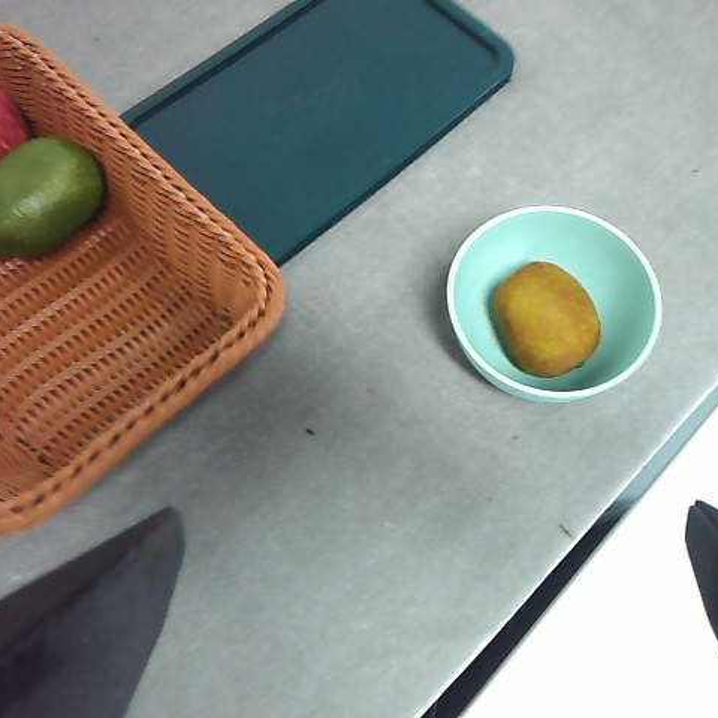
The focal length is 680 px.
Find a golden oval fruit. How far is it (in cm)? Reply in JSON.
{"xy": [545, 317], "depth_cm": 38.8}
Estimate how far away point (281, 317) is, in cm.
42.9
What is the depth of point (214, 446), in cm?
39.5
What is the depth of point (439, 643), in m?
0.359
